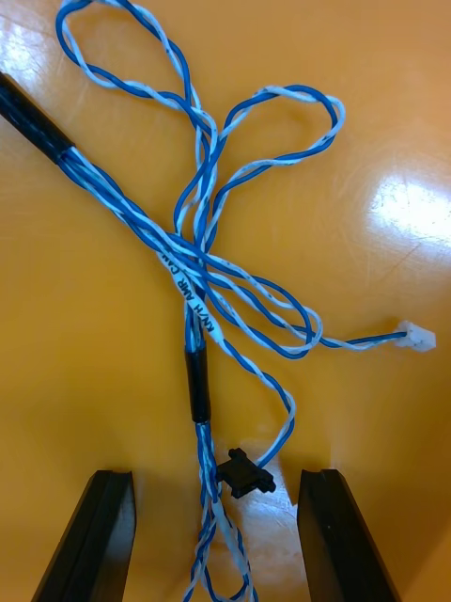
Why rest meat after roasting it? Resting lets the juices settle back through the meat, so less runs out when it's cut.
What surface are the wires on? The wires are lying on a smooth, shiny orange-yellow surface.
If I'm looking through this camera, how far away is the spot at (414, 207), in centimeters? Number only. 8.4
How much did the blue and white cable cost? I can't tell the cable's price from the photo.
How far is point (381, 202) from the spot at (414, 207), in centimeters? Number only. 0.8
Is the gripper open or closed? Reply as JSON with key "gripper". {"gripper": "open"}
